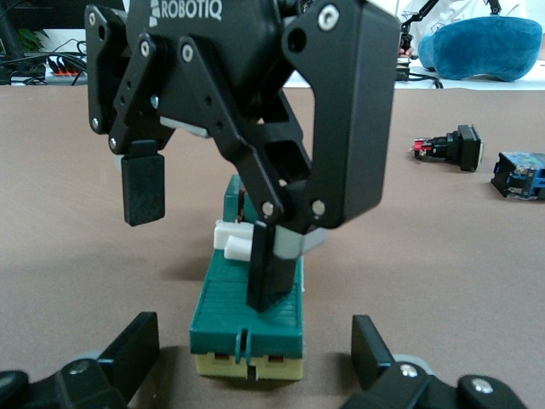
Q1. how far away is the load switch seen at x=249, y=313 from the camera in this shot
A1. 5.1 inches.

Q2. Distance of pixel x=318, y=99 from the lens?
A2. 3.7 inches.

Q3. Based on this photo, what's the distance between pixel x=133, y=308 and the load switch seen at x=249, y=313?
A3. 3.0 inches.

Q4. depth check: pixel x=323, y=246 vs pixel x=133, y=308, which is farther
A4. Pixel x=323, y=246.

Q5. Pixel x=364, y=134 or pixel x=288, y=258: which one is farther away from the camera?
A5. Pixel x=288, y=258.

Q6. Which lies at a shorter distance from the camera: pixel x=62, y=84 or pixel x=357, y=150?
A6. Pixel x=357, y=150.

